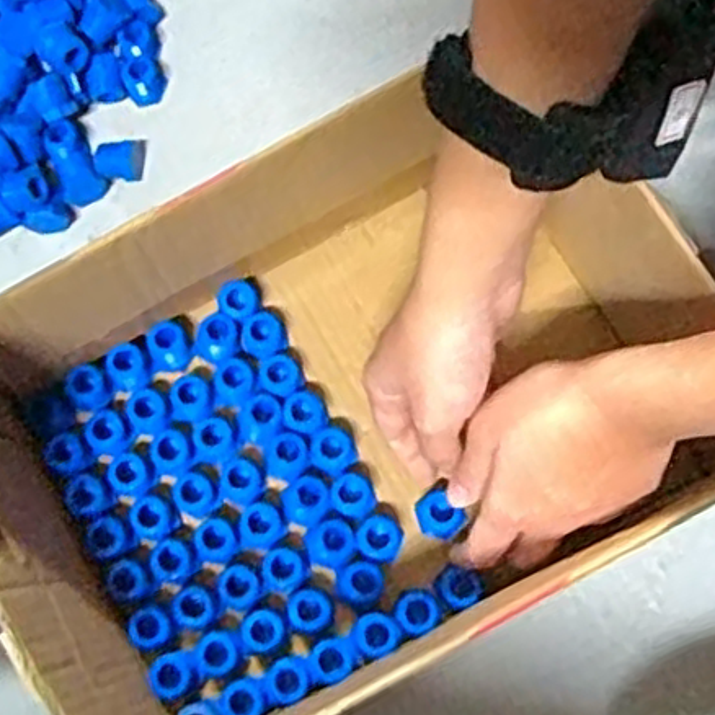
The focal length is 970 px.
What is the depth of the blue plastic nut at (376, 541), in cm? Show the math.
Endpoints: (379, 511), (379, 564)
Physical size ~ 2.7 cm
Size in the image = 564 - 511 = 53 px
Depth = focal length * physical size / size in the image = 970 * 2.7 / 53 = 49.4 cm
